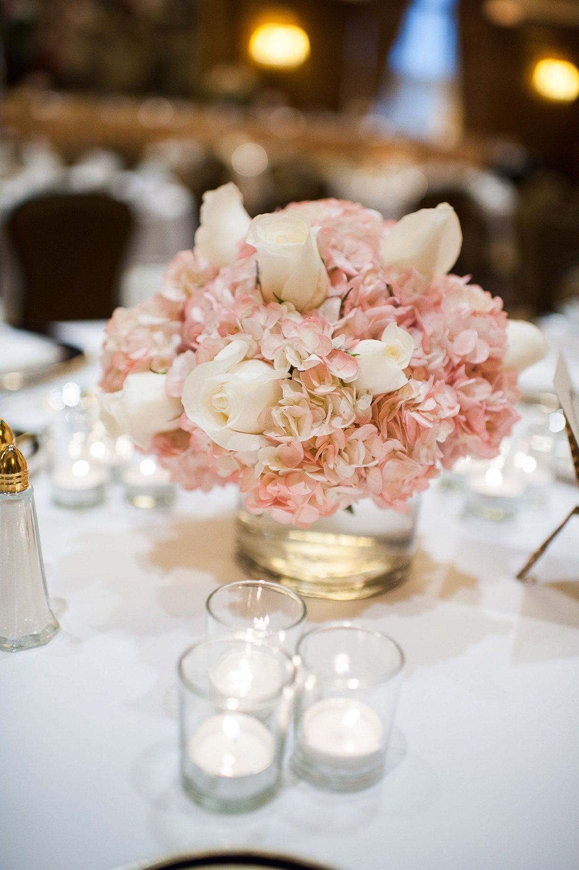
the white rose at (231, 397) aperture needed ... 0.062 m
the clear glass cylinder vase at (331, 550) camera range ... 0.741 m
the floral centerpiece at (317, 358) distance to camera ... 0.646 m
true distance the floral centerpiece at (317, 358) to the glass votive holder rim at (227, 696) ... 0.193 m
larger physical object the glass votive holder rim at (227, 696) or the floral centerpiece at (317, 358) ... the floral centerpiece
the clear glass cylinder vase at (331, 550) end-to-end length ... 0.115 m
the white rose at (231, 397) depth from viewpoint ... 0.641 m
